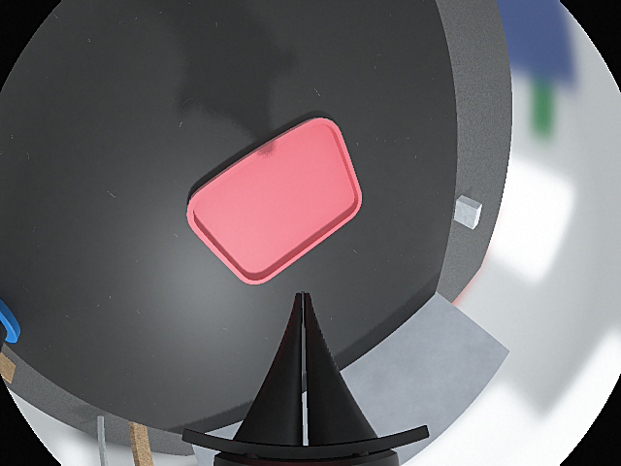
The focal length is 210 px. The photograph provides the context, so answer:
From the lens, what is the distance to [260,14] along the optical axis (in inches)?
4.24

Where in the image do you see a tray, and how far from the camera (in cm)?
(277, 201), 19.9 cm

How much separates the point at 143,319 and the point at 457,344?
0.706 meters

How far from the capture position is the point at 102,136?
96mm

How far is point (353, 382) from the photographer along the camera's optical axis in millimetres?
469

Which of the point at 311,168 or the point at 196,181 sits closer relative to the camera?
the point at 196,181

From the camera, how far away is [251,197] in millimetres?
184

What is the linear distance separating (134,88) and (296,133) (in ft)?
0.478

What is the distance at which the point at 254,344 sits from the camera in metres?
0.281

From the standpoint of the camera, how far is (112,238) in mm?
133

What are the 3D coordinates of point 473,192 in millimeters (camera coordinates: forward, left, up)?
(2069, -2044, 503)

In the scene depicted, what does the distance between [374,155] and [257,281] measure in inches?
7.67

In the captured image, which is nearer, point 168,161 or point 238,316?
point 168,161

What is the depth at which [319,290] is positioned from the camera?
0.291 meters

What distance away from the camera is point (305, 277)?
0.265 metres

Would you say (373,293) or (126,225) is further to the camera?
(373,293)

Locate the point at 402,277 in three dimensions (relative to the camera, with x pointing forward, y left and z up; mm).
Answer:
(402, -189, -91)

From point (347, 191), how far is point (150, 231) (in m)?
0.206
